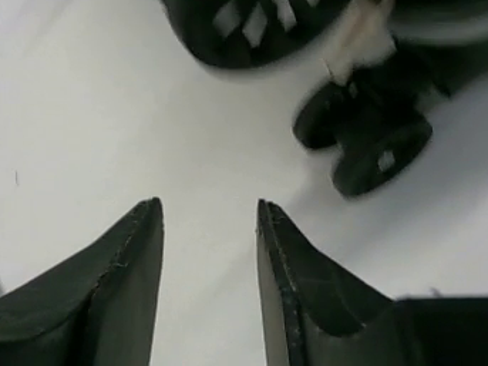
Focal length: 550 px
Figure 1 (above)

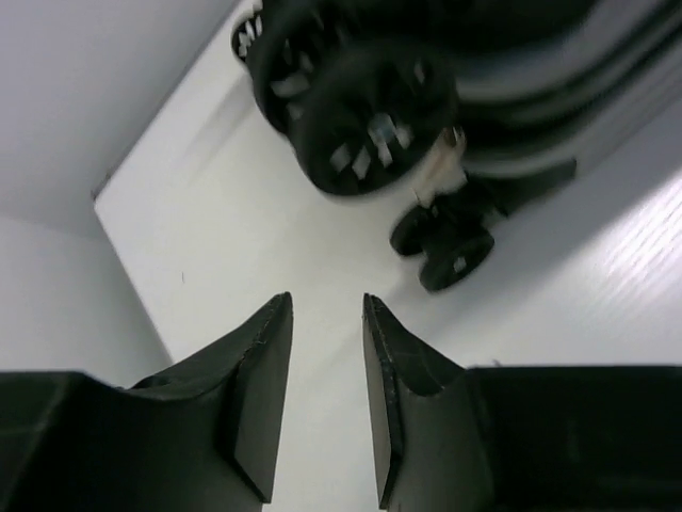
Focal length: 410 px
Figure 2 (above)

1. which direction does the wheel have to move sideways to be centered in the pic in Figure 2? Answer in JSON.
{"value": "left"}
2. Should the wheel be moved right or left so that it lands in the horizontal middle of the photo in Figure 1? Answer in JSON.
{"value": "left"}
